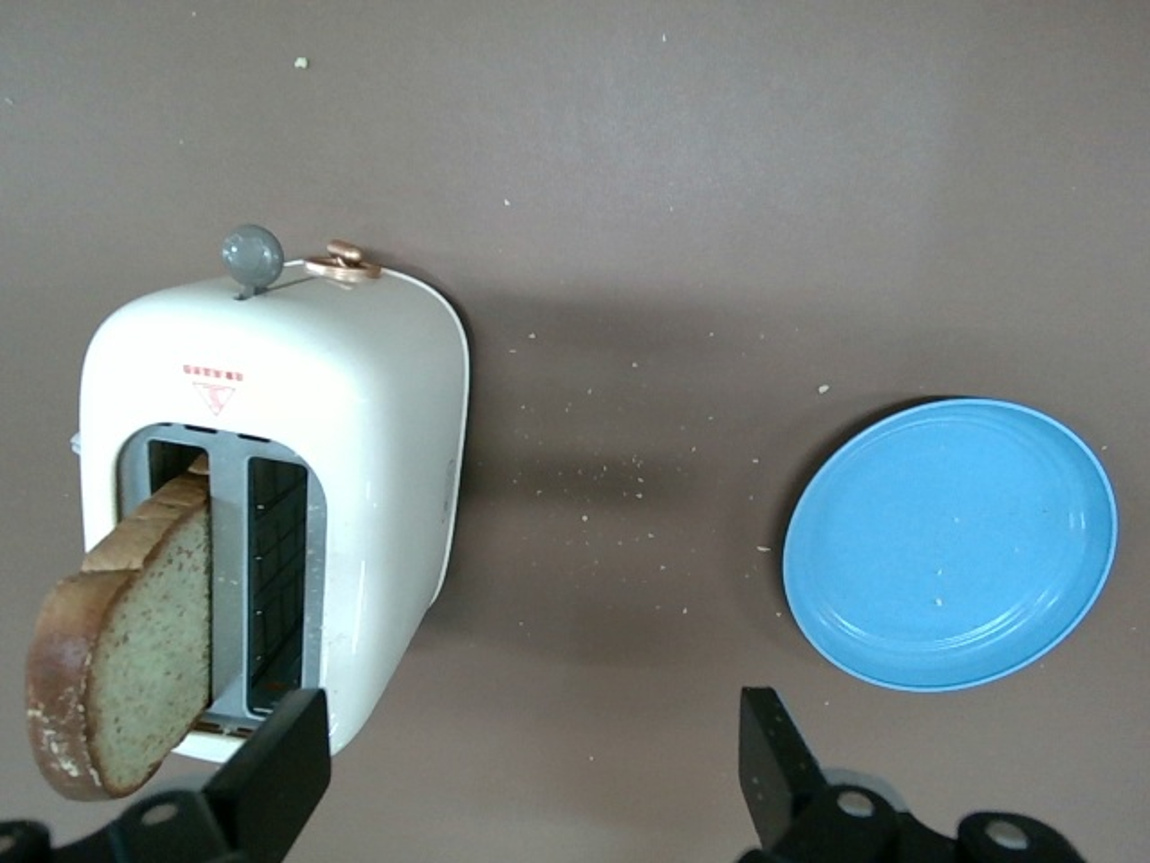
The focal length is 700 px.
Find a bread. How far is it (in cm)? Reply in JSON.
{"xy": [117, 678], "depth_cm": 24.5}
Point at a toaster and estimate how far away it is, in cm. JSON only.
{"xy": [317, 385], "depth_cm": 26.6}
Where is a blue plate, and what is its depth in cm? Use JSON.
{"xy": [953, 540], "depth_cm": 44.0}
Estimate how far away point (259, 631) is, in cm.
32.3
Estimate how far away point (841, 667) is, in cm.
45.3
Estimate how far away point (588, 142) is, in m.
0.385
